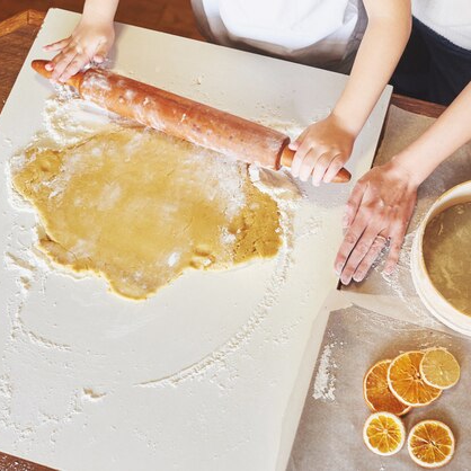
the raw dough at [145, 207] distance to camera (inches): 44.3
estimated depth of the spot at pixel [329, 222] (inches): 44.6
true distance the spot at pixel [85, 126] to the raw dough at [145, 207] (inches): 5.9
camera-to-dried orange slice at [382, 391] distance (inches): 41.2
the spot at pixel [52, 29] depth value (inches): 48.7
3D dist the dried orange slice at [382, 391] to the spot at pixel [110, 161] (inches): 18.0
